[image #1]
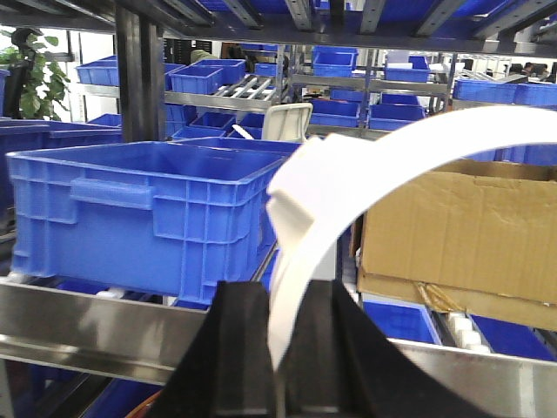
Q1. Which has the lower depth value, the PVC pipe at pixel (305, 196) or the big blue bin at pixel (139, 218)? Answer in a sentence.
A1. Of the two, the PVC pipe at pixel (305, 196) and the big blue bin at pixel (139, 218), the one nearest the camera is the PVC pipe.

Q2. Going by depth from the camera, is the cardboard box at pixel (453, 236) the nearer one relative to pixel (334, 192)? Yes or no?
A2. no

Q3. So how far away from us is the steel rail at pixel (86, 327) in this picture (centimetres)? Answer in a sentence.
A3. The steel rail at pixel (86, 327) is at a depth of 52.9 cm.

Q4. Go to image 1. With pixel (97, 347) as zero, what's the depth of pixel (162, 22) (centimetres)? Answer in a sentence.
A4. Behind pixel (97, 347), at a greater camera distance, sits pixel (162, 22), by 42.3 cm.

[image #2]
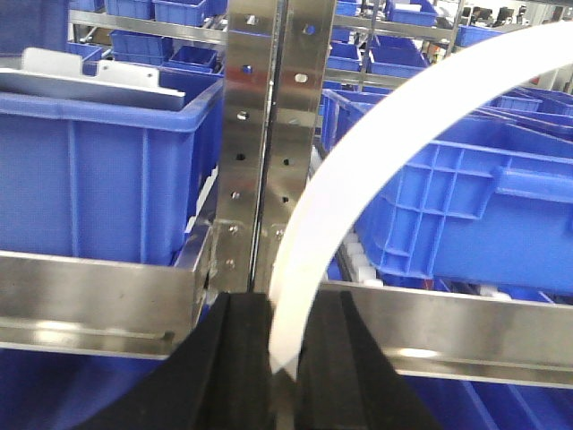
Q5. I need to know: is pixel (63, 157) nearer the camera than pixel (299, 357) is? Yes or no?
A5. no

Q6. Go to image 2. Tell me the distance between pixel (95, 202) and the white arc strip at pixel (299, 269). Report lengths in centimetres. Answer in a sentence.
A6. Taking depth into account, pixel (95, 202) and the white arc strip at pixel (299, 269) are 35.2 cm apart.

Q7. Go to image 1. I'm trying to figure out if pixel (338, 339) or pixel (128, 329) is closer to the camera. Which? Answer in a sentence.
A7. Of pixel (338, 339) and pixel (128, 329), the lower depth value goes to pixel (338, 339).

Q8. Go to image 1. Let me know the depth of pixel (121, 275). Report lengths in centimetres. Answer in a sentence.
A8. From where the picture was taken, pixel (121, 275) is about 54.5 cm away.

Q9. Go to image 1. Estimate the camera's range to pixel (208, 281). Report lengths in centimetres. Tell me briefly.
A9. The camera's distance to pixel (208, 281) comes out to 53.3 cm.

